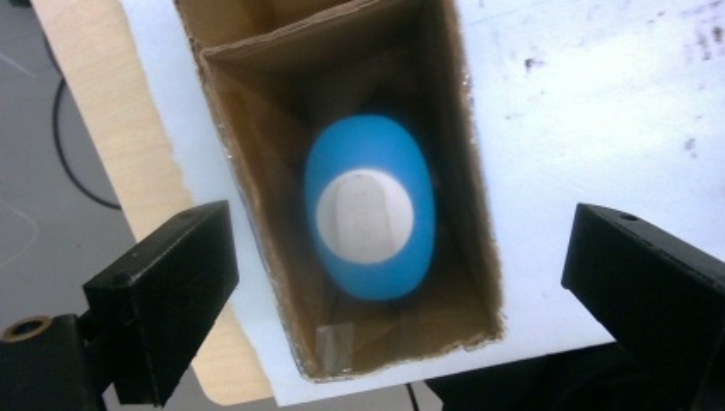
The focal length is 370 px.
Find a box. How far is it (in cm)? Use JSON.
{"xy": [335, 81], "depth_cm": 29.2}
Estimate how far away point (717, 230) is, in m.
0.301
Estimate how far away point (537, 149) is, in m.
0.297
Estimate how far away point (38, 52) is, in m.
0.985
